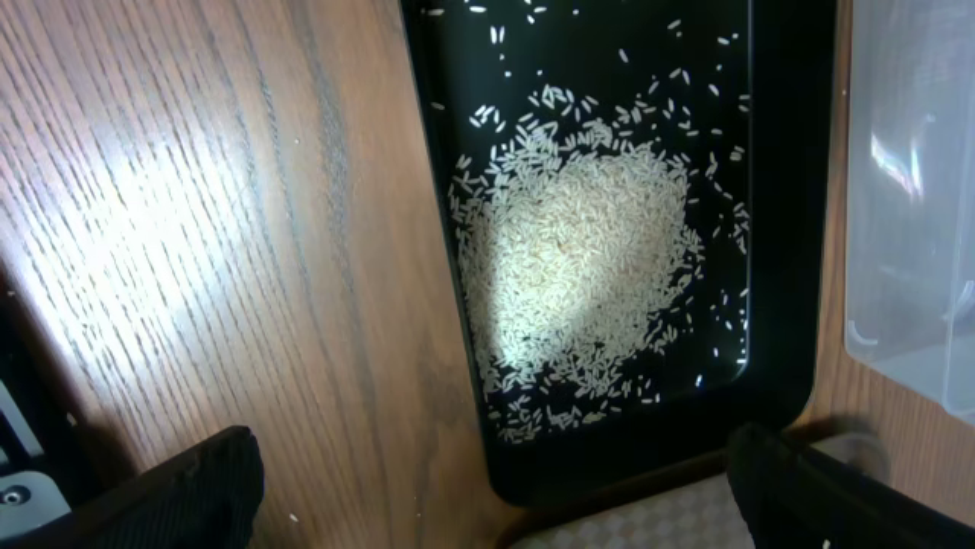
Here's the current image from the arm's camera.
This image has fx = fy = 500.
Seen from the hand camera, aiming at the black tray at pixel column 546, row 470 calls for a shift down.
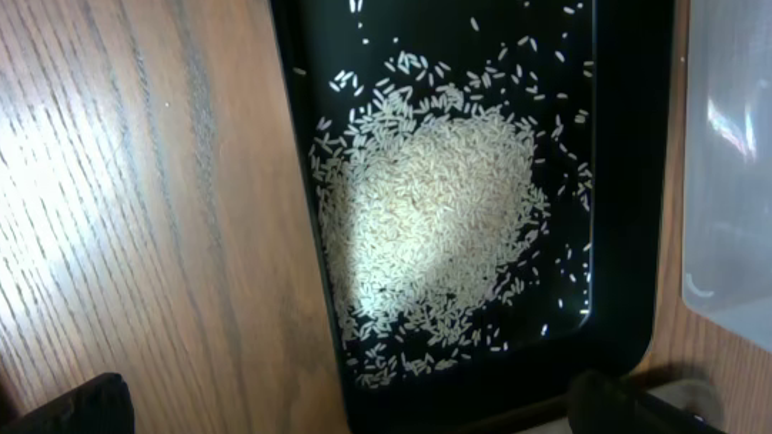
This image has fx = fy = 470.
Seen from the hand camera, aiming at the black tray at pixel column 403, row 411 calls for a shift down.
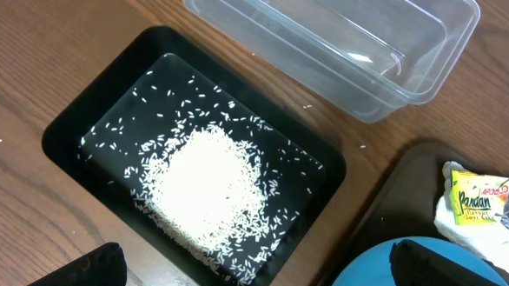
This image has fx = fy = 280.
Seen from the hand camera, aiming at the black tray at pixel column 161, row 52 calls for a shift up.
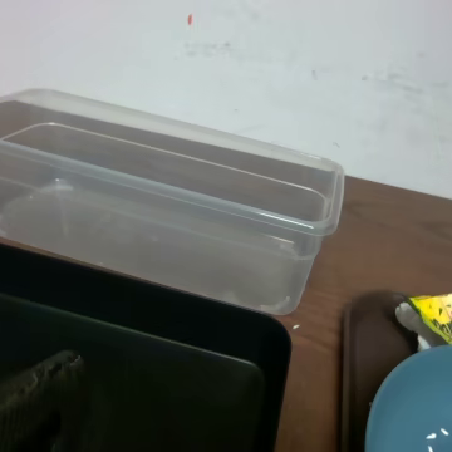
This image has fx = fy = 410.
Seen from the hand camera, aiming at the blue bowl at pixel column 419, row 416 calls for a shift down.
